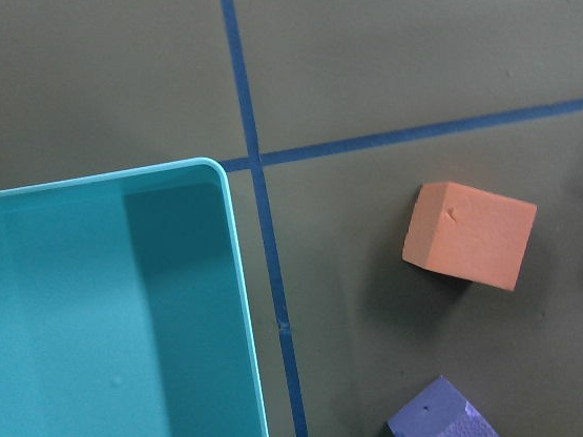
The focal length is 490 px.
Is the orange cube seen at [466, 234] more than 0.2m in width? no
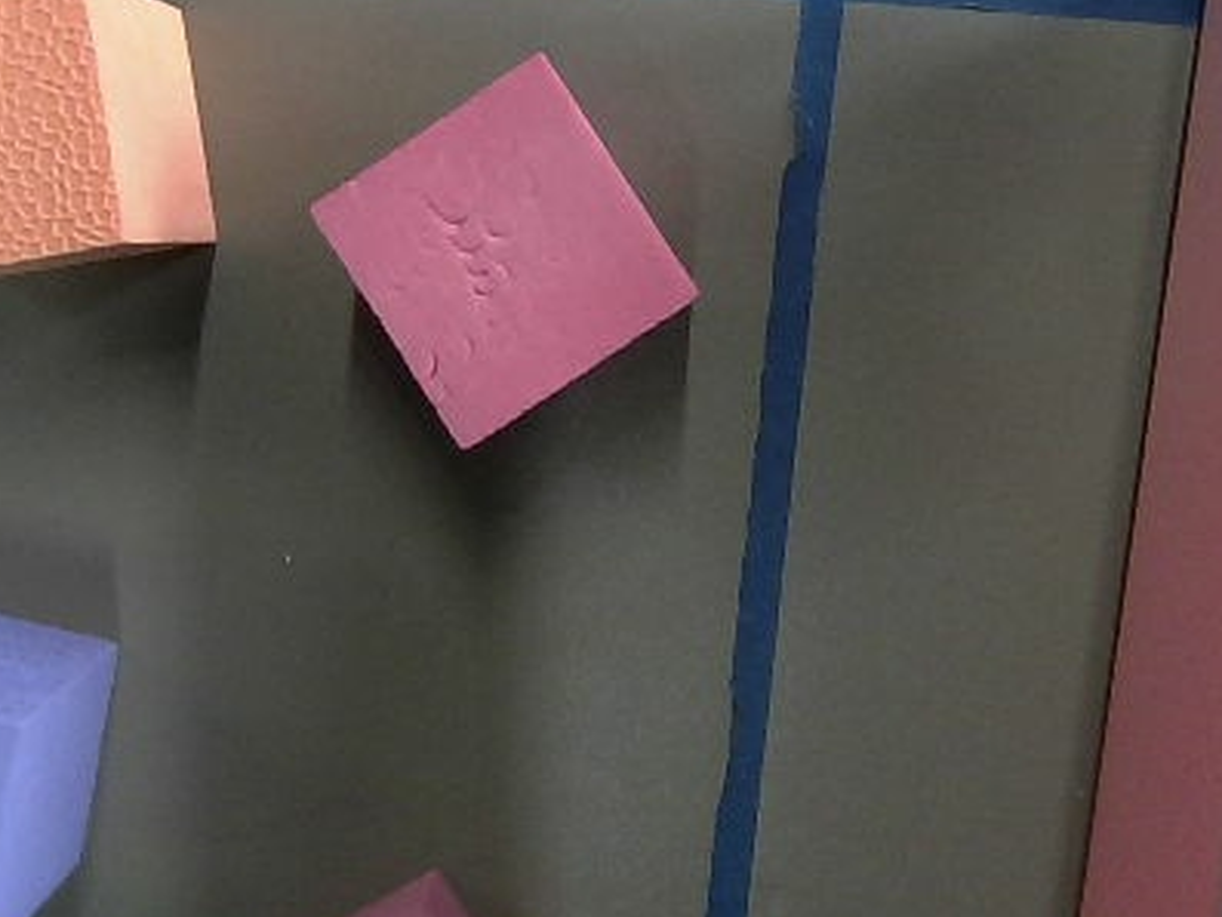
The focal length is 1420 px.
Is the magenta cube more than 0.03m in width? yes
